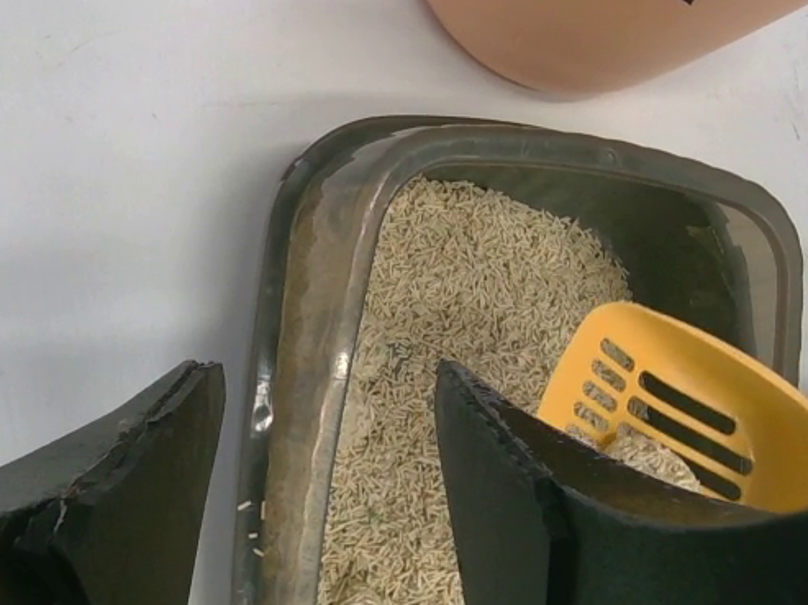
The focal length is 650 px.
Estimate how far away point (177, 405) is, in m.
0.112
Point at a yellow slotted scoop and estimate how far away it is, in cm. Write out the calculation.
Position in the image: (758, 445)
Edges: (687, 462), (736, 349)
Span in pixels = √((736 - 687)² + (462 - 349)²) = 123 px
Actual span ≈ 4.5 cm
Distance = focal length · actual span / span in pixels = 650 · 4.5 / 123 = 23.8 cm
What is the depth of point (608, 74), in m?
0.343
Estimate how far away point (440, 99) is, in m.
0.369
